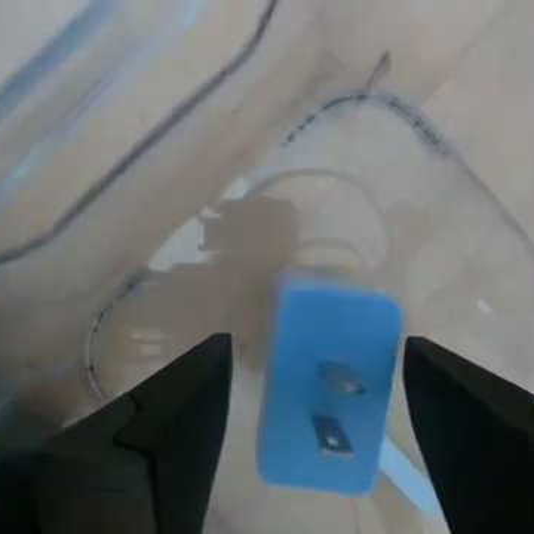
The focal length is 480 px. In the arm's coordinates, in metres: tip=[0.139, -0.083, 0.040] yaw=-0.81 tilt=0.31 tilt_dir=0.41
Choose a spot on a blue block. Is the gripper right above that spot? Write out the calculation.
Blue block: pixel (330, 381)
Spot straight below the gripper: (313, 353)
Gap right in the picture ~ 0.004 m
Gap up in the picture ~ -0.007 m
Picture right, in the arm's axes = (cos(yaw), sin(yaw)) = (cos(-0.81), sin(-0.81)) = (0.689, -0.724)
Picture up, in the arm's axes = (-sin(yaw), cos(yaw)) = (0.724, 0.689)
Move = gap right * picture right + gap up * picture up = 0.004 * (0.689, -0.724) + (-0.007) * (0.724, 0.689) = (-0.002, -0.008) m
Target = tip + move = (0.139, -0.083) + (-0.002, -0.008) = (0.137, -0.091) m
Length of the move = sqrt((-0.002)**2 + (-0.008)**2) = 0.008 m
Lined up (within 0.02 m)? 0.008 < 0.02, so yes
